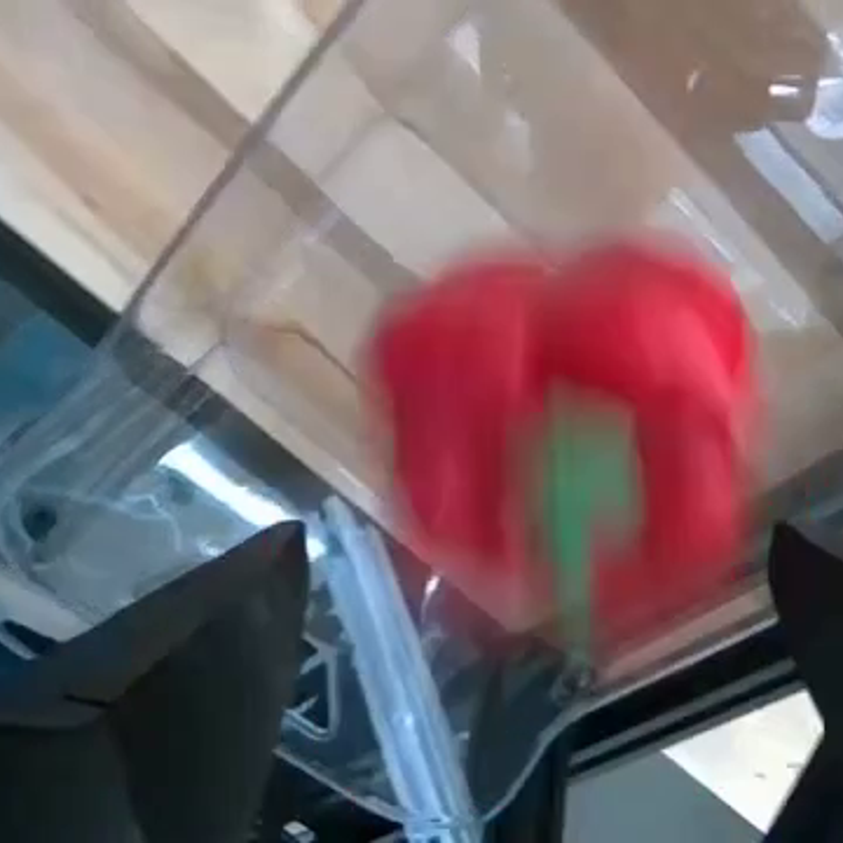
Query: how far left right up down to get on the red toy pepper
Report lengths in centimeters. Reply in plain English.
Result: Move 0.8 cm to the right and 2.2 cm up to align with the red toy pepper.
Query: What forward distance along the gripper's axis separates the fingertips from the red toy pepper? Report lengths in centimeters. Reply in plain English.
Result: 3.4 cm.
